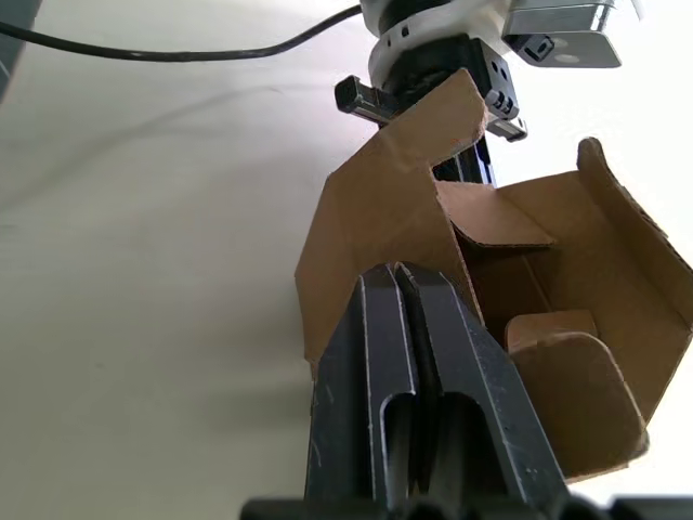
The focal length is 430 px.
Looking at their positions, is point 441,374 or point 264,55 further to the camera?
point 264,55

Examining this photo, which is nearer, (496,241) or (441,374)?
(441,374)

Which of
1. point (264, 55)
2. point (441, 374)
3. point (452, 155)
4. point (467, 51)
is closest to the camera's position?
point (441, 374)

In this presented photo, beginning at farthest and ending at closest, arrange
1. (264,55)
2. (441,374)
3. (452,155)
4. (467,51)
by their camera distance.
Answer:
(264,55)
(467,51)
(452,155)
(441,374)

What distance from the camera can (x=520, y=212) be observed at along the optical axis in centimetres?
13.3

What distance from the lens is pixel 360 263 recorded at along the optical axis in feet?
0.380

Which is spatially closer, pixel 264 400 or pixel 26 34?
pixel 264 400

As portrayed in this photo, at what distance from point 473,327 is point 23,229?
0.163 m

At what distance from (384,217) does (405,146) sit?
0.76 inches

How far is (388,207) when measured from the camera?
0.112 m

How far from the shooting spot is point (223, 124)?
0.202 meters

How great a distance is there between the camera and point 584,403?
0.253 ft

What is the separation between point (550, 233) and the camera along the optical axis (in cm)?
12.6

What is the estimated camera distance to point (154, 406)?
131 millimetres

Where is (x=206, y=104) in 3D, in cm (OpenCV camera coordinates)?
(-6.8, -7.4, 20.5)

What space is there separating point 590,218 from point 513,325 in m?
0.040

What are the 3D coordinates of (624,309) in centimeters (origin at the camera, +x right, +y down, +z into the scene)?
(7.2, 1.4, 10.8)

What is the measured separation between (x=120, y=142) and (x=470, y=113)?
0.153m

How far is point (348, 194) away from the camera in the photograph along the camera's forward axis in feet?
0.408

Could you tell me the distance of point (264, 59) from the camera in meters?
0.229

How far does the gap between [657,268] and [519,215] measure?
0.134 feet

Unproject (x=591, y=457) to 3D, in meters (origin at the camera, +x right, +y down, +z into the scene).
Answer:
(0.045, 0.037, 0.076)

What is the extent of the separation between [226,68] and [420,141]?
154 millimetres
